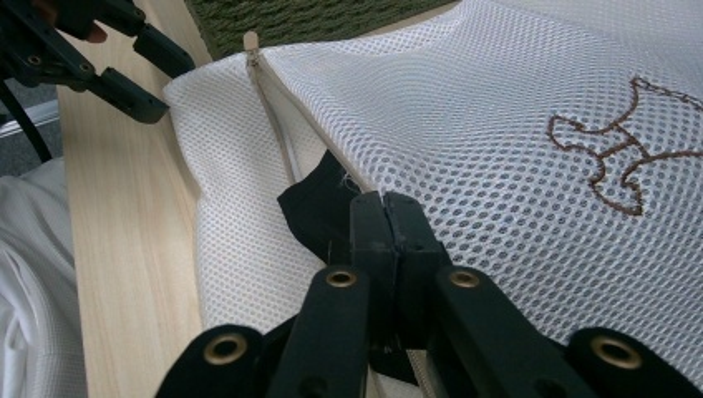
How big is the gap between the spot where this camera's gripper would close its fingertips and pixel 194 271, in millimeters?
169

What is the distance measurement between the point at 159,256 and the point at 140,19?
0.539ft

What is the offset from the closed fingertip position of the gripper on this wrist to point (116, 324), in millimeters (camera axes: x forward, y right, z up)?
(107, -152, -69)

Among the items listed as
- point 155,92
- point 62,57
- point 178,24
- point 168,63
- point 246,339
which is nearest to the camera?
point 246,339

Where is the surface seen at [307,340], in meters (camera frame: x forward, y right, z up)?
(0.058, -0.007, -0.023)

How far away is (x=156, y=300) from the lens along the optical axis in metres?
0.23

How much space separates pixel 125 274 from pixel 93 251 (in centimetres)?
3.2

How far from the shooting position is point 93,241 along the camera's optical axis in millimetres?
249

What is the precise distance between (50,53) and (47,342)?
8.27 inches

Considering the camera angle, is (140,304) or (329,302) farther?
(140,304)

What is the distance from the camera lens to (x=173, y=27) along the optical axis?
371 millimetres

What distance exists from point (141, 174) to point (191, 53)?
0.469 ft

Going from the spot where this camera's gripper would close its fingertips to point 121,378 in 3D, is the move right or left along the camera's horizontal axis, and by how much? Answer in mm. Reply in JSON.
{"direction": "left", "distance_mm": 139}

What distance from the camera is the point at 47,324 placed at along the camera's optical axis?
275 millimetres

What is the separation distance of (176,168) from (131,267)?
8.1 centimetres

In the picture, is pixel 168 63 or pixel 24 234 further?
pixel 24 234

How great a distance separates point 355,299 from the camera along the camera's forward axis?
6.7 cm

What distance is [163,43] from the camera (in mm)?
258

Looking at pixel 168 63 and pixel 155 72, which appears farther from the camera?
pixel 155 72

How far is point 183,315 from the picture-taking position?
220 mm

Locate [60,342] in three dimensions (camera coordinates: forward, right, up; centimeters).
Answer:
(27.3, -22.1, -10.9)

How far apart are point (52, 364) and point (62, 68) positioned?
211 mm

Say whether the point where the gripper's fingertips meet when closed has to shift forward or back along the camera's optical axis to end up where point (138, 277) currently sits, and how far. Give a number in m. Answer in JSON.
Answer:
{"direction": "forward", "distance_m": 0.122}

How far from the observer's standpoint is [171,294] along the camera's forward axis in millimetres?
228

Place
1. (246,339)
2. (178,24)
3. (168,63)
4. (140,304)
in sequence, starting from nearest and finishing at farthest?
(246,339), (140,304), (168,63), (178,24)

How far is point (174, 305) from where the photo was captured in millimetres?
224

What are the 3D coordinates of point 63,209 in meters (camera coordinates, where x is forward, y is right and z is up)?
(0.345, -0.277, -0.010)
